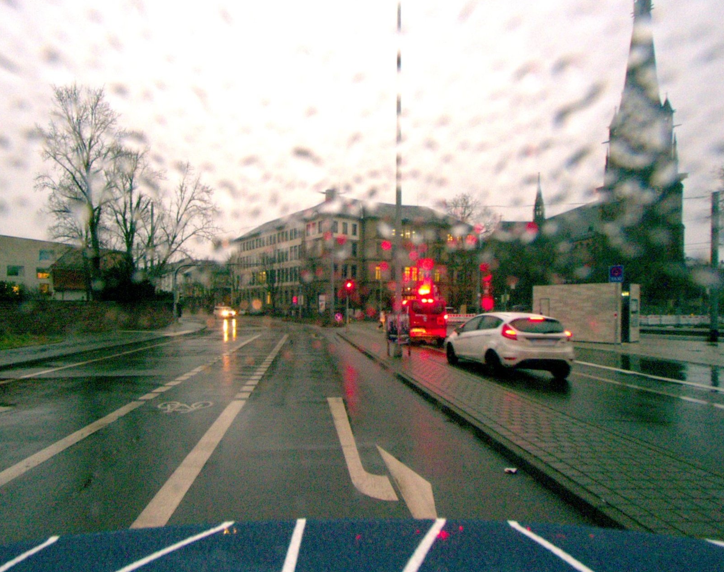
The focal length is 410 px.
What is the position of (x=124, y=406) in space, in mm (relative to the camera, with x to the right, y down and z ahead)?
(-4366, 2195, 6883)

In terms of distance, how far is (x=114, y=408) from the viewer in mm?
6694

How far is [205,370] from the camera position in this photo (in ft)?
37.4

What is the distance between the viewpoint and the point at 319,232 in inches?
3147

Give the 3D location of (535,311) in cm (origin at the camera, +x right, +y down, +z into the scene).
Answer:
(864, 137, 2273)

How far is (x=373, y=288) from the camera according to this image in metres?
76.1

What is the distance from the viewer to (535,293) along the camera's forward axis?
2273 centimetres

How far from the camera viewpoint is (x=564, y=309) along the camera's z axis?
71.4ft

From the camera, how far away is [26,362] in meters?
12.1

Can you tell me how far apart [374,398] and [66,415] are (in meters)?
5.41

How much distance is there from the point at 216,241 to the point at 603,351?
98.2 ft

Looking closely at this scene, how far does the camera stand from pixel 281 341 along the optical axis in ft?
68.0

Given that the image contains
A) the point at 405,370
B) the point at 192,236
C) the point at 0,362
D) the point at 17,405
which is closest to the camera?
the point at 17,405

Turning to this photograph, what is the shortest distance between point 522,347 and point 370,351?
7028mm

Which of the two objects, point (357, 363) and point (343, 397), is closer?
point (343, 397)

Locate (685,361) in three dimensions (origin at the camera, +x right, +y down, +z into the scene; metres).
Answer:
(9.90, 2.44, 14.43)

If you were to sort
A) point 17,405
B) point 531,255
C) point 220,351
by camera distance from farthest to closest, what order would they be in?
point 531,255 > point 220,351 > point 17,405

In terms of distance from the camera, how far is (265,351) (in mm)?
16150

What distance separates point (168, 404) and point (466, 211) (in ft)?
229

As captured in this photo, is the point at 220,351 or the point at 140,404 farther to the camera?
the point at 220,351

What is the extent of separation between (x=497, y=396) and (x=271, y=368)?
249 inches

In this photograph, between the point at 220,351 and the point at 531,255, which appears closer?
the point at 220,351

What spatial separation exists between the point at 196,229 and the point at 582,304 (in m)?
29.0
